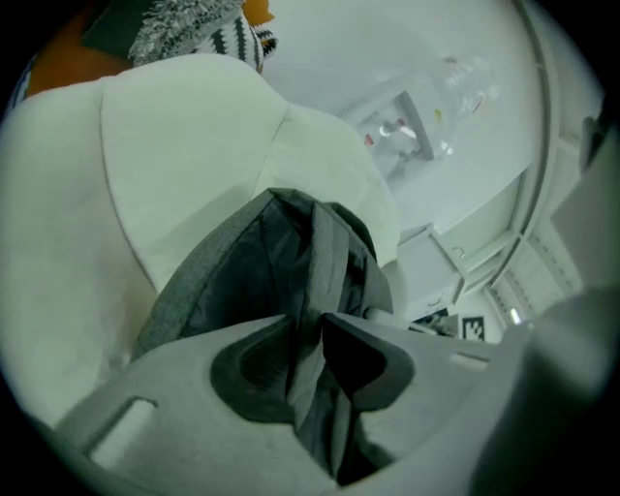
In this picture, how far from the camera is the surface at (387, 173) (cm)? Answer in JSON. Answer: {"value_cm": 42.3}
Quick one: depth of the surface at (396, 167) (cm)? Answer in JSON. Answer: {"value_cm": 40.4}
Distance, the surface at (396, 167) to the surface at (212, 133) (cm)? Answer in JSON. Answer: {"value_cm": 50.0}
